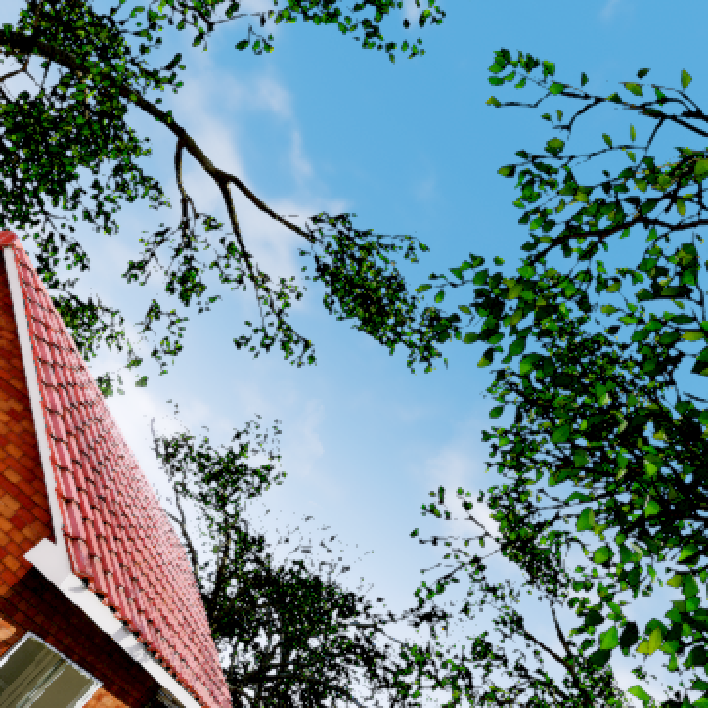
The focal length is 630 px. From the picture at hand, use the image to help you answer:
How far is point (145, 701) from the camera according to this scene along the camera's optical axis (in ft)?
39.4

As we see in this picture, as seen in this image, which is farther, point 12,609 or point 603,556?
point 12,609

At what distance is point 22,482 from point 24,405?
128 cm

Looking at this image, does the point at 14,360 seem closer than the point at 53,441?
No

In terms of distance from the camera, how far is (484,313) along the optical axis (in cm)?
462

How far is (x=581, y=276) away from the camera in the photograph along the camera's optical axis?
4.84 m

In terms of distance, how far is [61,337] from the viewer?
38.3 ft

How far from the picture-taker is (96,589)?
297 inches

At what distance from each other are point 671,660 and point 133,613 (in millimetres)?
7621

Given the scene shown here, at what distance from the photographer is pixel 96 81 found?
935cm

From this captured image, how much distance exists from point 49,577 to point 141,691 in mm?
6112

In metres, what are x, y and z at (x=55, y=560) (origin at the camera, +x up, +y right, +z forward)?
(-2.42, -3.49, 7.11)

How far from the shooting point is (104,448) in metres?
11.5

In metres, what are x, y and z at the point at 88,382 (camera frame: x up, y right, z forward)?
(-0.63, -5.64, 13.05)

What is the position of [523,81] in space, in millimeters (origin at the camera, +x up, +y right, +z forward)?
(2350, 1449, 5540)

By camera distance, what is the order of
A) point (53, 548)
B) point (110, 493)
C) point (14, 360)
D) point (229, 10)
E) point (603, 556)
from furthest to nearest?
point (110, 493) > point (14, 360) > point (229, 10) > point (53, 548) > point (603, 556)

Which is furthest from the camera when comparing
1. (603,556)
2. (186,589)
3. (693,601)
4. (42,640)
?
(186,589)

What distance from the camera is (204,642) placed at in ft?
53.8

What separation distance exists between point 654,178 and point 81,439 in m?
8.66

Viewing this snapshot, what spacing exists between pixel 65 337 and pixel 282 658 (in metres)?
48.5

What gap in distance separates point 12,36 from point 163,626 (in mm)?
11834

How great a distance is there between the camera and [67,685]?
11893mm

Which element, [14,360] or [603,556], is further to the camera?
[14,360]
